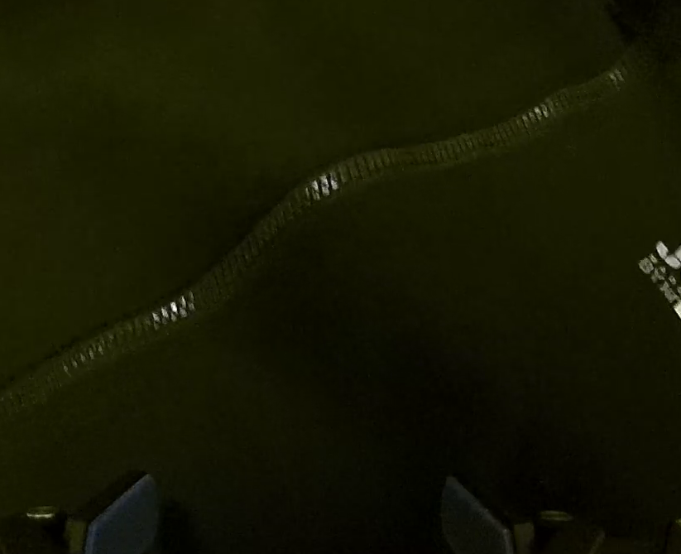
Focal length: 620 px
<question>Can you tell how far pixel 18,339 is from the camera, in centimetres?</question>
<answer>about 17.2 centimetres</answer>
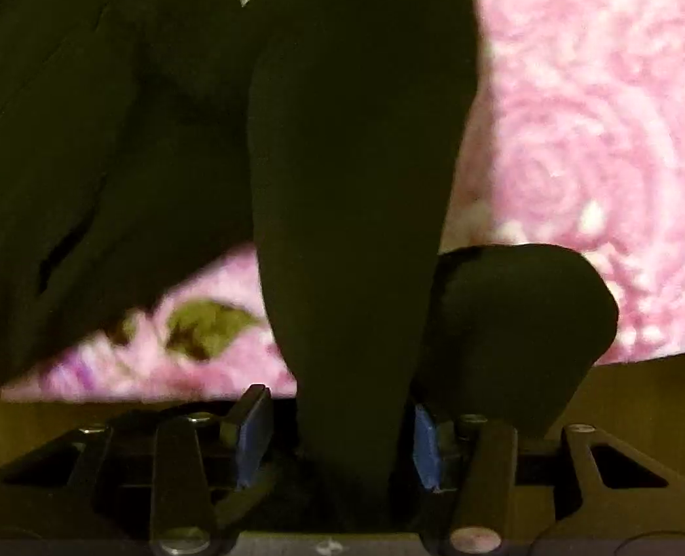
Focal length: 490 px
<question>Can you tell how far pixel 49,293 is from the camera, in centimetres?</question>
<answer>about 34.9 centimetres</answer>
